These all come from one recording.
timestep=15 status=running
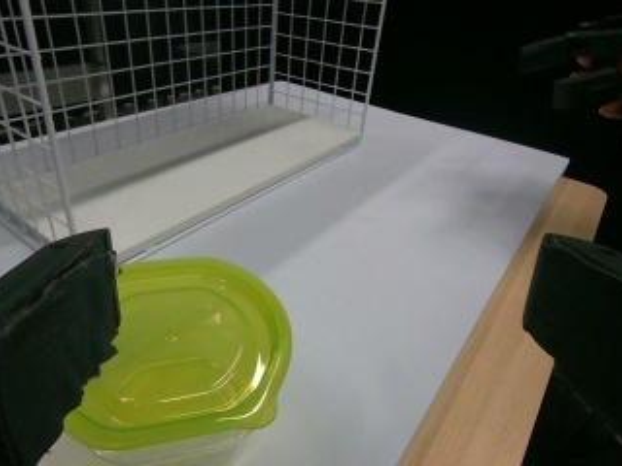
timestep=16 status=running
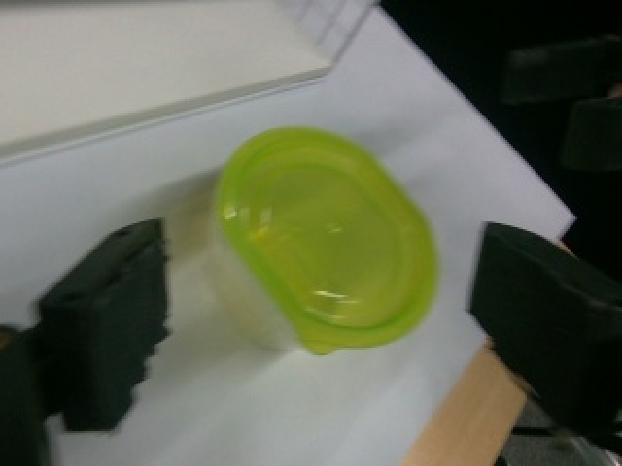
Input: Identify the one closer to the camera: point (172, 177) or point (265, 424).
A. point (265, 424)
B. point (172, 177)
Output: A
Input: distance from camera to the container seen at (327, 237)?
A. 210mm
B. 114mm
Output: A
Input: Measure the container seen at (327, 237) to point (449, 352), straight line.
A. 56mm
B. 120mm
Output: B
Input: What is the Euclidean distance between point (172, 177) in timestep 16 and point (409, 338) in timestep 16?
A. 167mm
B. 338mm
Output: A
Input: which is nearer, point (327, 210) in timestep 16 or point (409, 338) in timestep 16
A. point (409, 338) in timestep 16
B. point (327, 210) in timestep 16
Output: B
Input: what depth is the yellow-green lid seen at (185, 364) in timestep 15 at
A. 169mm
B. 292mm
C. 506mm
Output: A
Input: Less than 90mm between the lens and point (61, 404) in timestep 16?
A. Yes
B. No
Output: A
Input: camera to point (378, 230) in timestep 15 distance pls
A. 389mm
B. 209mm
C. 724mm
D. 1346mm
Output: A
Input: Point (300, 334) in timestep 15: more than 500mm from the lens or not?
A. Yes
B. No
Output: B
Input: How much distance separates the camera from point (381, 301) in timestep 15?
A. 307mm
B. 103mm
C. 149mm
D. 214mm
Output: A
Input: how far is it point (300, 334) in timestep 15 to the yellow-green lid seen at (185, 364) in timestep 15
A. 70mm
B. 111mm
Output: B
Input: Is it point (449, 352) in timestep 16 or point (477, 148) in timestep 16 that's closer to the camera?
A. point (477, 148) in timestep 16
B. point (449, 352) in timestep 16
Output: B
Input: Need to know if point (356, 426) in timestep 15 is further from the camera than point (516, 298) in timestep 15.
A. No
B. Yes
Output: A
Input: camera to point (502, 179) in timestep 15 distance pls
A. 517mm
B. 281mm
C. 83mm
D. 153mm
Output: A
